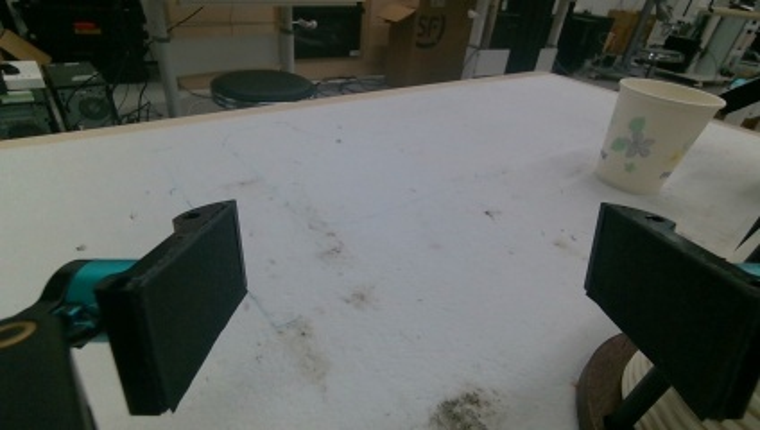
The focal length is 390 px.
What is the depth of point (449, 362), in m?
0.164
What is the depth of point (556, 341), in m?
0.180
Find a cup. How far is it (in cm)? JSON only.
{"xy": [664, 111], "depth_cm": 28.4}
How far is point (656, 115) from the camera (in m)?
0.288
